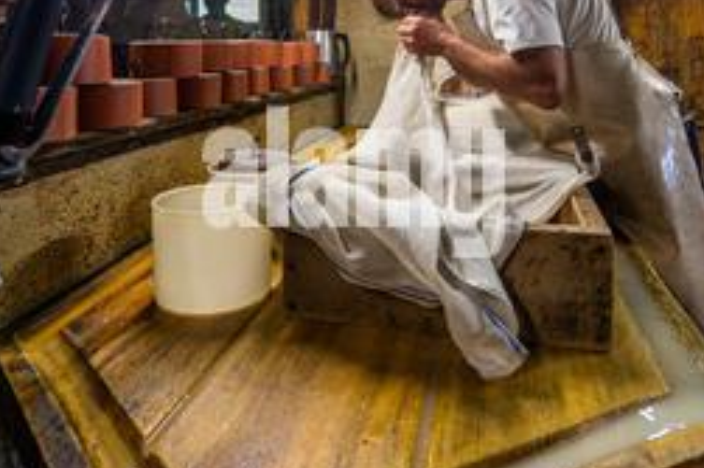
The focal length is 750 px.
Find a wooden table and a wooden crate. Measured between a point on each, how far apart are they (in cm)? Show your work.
Wooden table: pixel (363, 449), depth ≈ 101.4 cm
Wooden crate: pixel (528, 276), depth ≈ 127.4 cm
Gap across the image ≈ 35.5 cm
Depth gap = 127.4 - 101.4 = 26.0 cm
Distance = sqrt(gap across the image^2 + depth gap^2) = sqrt(35.5^2 + 26.0^2) = 44.0 cm
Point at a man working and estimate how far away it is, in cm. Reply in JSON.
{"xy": [570, 93], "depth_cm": 171.5}
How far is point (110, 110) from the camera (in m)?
1.592
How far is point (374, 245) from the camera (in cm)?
130.4
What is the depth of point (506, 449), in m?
1.005
